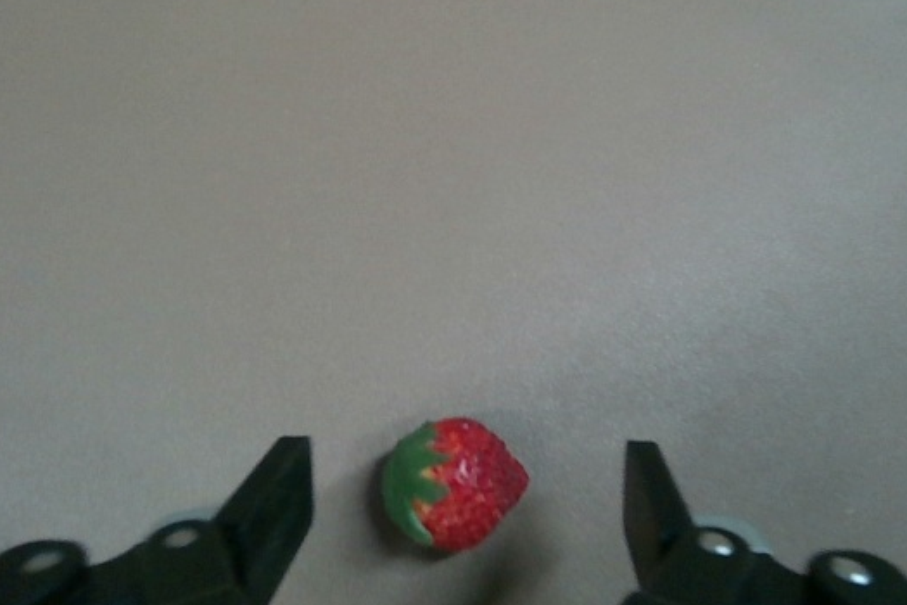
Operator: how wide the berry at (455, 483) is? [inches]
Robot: about 1.3 inches
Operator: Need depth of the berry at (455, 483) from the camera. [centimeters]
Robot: about 16.2 centimeters
